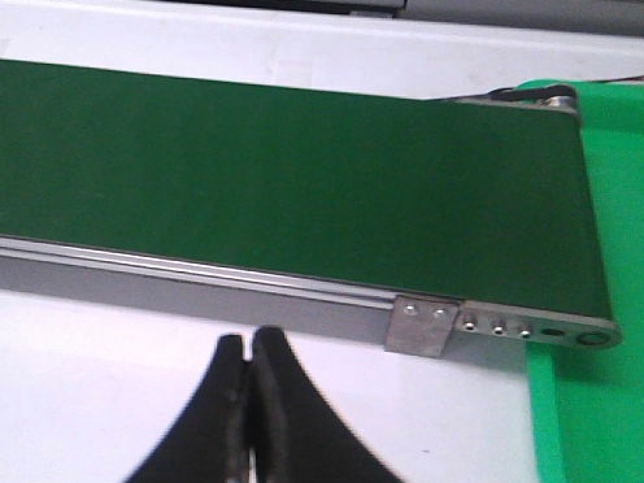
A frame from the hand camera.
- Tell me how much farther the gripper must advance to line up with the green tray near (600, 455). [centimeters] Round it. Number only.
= 17
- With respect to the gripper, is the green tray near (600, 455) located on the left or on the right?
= right
